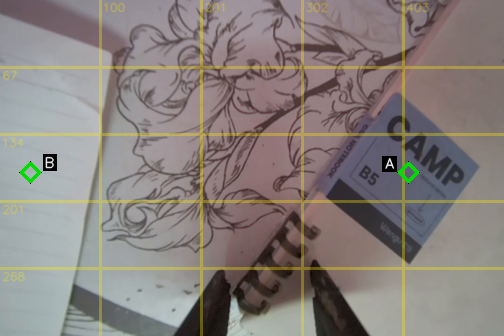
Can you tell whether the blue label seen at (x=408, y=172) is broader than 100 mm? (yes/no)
no
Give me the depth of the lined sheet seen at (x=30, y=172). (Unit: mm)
89 mm
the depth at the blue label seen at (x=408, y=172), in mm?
101 mm
